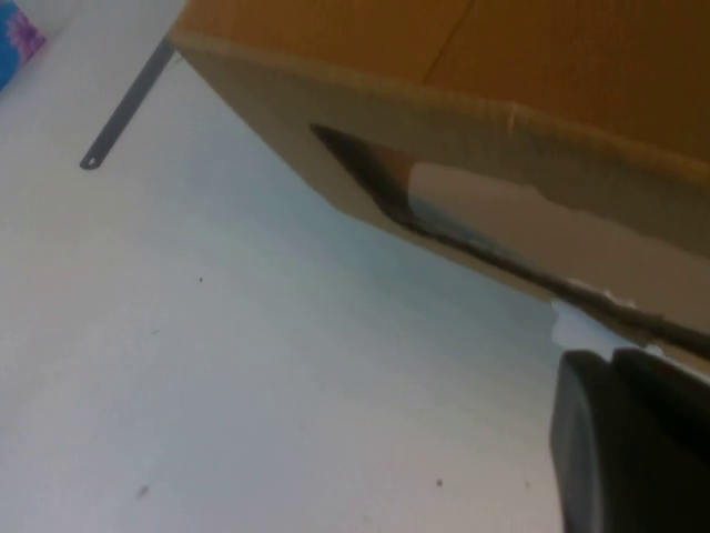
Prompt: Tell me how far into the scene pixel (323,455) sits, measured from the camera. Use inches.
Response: 16.0 inches

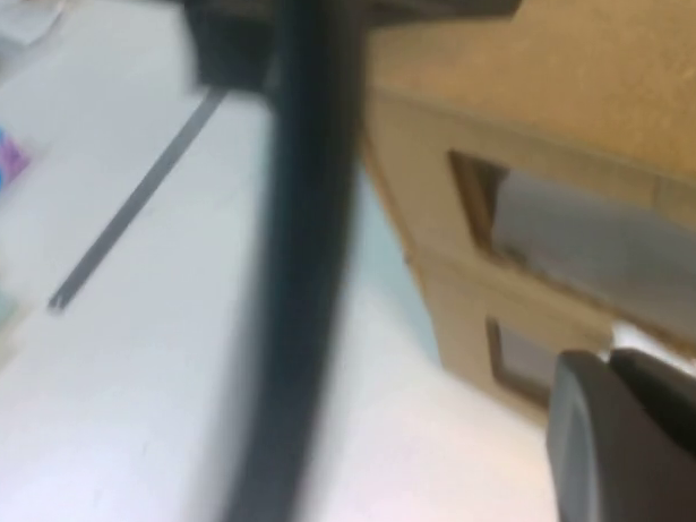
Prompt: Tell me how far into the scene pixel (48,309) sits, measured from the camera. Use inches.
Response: 27.2 inches

